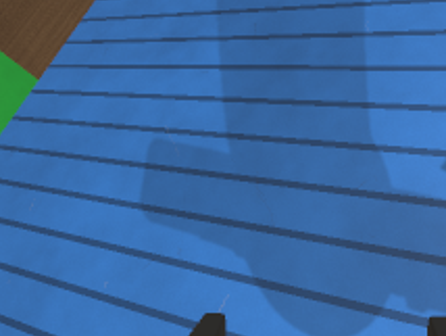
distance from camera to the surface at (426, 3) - 238 mm.
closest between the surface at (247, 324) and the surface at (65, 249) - The surface at (247, 324).
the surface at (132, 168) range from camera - 292 mm.
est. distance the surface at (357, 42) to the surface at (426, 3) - 46 mm.
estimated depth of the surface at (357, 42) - 250 mm.
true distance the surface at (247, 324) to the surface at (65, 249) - 131 mm.
